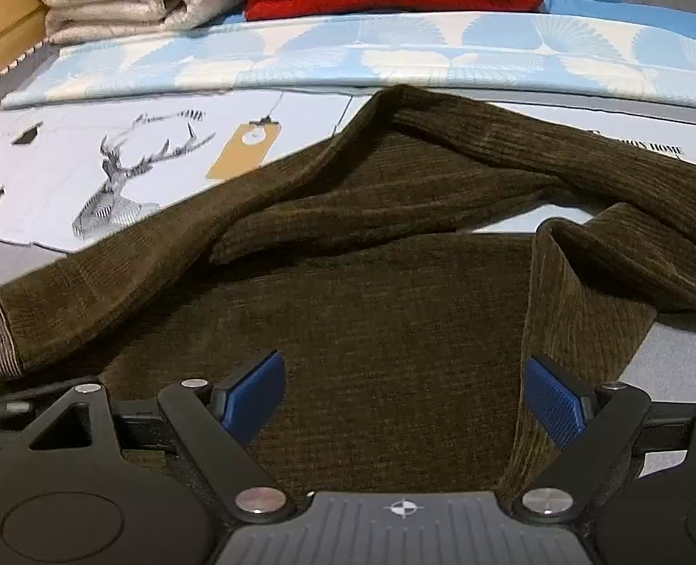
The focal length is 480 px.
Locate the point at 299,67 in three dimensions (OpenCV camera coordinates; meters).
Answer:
(-0.077, -0.313, 0.666)

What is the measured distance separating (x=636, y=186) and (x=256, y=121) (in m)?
0.448

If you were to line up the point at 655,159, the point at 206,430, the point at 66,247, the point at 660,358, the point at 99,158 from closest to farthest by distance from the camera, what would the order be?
the point at 206,430 < the point at 660,358 < the point at 655,159 < the point at 66,247 < the point at 99,158

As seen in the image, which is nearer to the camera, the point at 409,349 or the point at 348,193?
the point at 409,349

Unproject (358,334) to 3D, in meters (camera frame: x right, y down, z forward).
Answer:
(0.007, 0.037, 0.352)

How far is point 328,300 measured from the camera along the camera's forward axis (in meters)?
0.375

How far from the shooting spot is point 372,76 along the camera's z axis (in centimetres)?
62.1

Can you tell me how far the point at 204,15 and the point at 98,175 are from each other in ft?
1.522

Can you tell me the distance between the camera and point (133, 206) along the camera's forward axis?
1.640 feet

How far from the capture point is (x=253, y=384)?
0.361 ft

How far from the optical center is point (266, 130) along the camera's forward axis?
1.862 feet

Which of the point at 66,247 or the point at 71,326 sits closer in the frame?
the point at 71,326

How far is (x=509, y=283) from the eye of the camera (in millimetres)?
362

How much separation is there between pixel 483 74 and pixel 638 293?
40.7 cm

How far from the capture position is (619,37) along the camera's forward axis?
0.666 m

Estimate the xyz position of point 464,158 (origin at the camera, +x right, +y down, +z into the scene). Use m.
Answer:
(0.118, -0.127, 0.475)

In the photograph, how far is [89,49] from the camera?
886mm

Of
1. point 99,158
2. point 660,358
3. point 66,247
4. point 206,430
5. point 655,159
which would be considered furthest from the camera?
point 99,158

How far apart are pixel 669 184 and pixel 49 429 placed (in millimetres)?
447

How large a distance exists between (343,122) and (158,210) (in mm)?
241

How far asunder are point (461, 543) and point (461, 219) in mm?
378

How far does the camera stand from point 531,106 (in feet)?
1.816

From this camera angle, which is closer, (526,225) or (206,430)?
(206,430)
